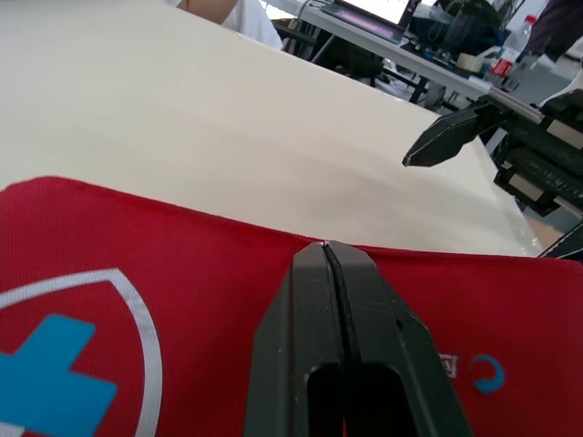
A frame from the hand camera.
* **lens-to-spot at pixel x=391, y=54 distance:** 117.0 centimeters
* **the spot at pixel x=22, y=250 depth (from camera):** 11.1 centimeters
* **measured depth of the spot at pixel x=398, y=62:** 116.9 centimeters
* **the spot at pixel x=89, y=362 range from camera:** 10.3 centimeters
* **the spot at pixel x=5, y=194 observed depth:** 12.6 centimeters
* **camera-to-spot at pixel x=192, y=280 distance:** 12.0 centimeters
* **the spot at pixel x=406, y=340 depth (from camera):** 6.1 centimeters
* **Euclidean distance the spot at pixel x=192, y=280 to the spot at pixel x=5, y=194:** 7.6 centimeters
